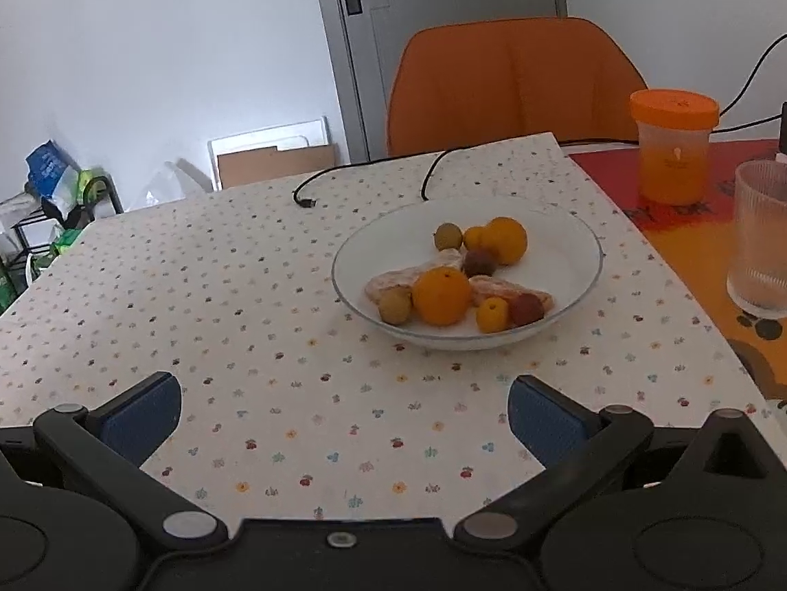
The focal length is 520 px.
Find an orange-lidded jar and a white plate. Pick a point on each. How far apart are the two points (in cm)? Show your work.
Orange-lidded jar: pixel (676, 121), depth ≈ 41.0 cm
White plate: pixel (561, 261), depth ≈ 38.1 cm
Difference across the image ≈ 20.2 cm
Depth difference = 41.0 − 38.1 = 2.9 cm
Distance = √(difference across the image² + depth difference²) = √(20.2² + 2.9²) = 20.4 cm
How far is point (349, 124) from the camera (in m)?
1.846
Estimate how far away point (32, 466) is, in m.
0.076
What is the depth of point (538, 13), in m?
1.610
